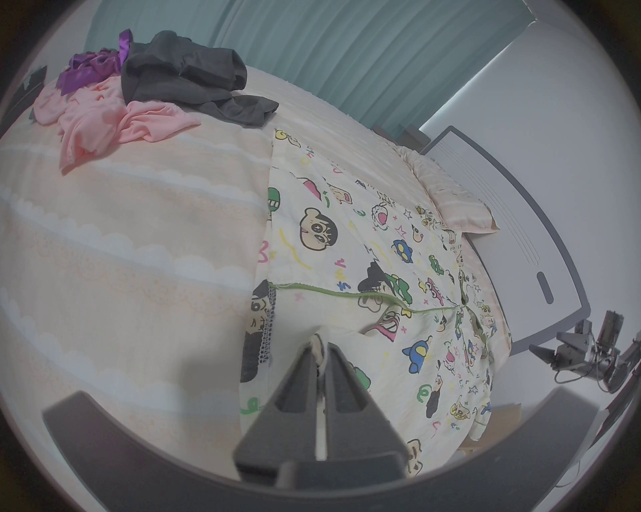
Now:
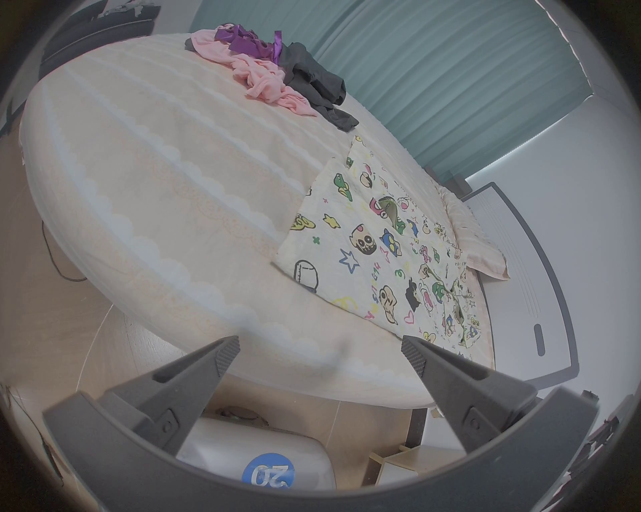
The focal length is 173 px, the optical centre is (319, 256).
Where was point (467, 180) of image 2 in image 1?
[421, 129]
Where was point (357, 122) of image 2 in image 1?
[274, 104]
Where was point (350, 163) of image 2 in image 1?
[273, 200]
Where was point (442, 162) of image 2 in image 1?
[390, 117]
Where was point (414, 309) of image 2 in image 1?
[434, 401]
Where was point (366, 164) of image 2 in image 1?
[305, 179]
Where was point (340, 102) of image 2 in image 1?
[241, 84]
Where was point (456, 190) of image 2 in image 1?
[414, 144]
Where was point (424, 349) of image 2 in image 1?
on the gripper
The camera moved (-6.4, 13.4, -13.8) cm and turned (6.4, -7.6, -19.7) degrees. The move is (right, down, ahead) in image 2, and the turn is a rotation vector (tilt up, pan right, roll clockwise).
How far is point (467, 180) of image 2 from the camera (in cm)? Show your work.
In image 1: (421, 129)
Lens distortion: too large to triangulate
Estimated depth ≈ 128.6 cm
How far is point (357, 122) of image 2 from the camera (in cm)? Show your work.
In image 1: (274, 104)
Lens distortion: too large to triangulate
Estimated depth ≈ 44.2 cm
